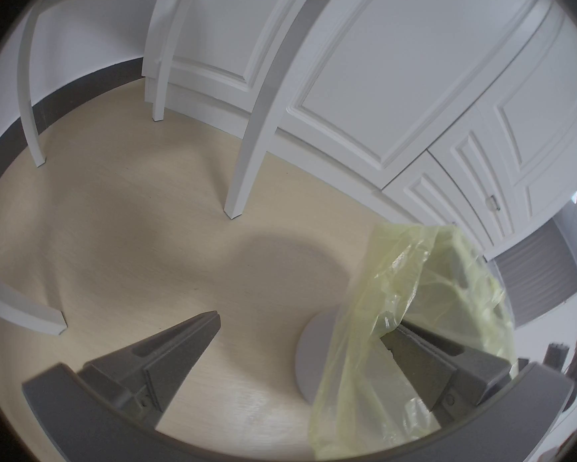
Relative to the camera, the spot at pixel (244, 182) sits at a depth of 23.9 cm.
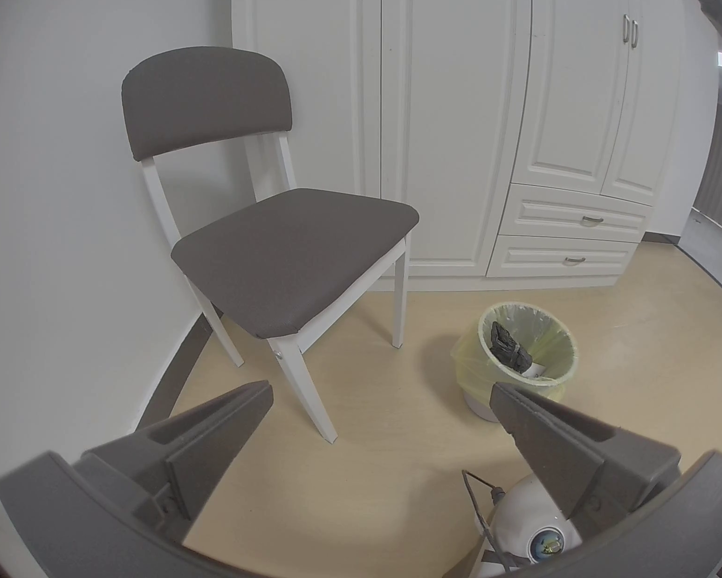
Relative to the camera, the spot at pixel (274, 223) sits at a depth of 42.9 cm.
